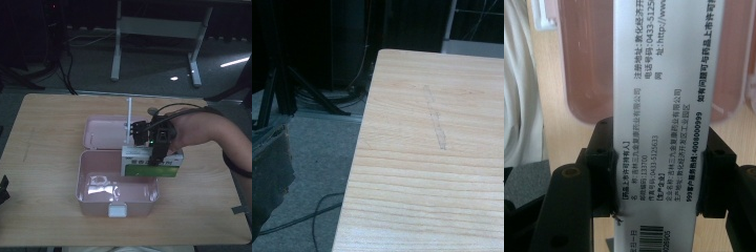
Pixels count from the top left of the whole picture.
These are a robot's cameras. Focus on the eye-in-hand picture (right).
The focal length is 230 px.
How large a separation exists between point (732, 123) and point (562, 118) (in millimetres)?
251

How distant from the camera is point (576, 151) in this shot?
1.162 ft

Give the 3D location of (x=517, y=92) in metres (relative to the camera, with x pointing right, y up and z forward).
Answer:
(-0.165, 0.050, 0.329)

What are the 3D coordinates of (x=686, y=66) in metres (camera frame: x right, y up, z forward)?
(0.017, 0.018, 0.068)

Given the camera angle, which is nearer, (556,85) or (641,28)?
(641,28)

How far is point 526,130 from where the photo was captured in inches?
14.87

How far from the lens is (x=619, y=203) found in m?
0.084

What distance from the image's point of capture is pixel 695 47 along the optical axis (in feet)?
0.218

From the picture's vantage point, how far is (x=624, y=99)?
7.2cm

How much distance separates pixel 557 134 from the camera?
13.59 inches

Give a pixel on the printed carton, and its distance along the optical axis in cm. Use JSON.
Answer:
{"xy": [662, 79], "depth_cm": 7.0}

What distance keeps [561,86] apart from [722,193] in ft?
0.931

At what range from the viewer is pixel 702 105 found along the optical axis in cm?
7.2

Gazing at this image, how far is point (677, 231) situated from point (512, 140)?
34.9cm

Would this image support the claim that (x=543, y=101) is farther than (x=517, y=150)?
No

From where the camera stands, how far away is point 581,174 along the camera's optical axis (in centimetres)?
7.2

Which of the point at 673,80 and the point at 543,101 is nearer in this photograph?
the point at 673,80
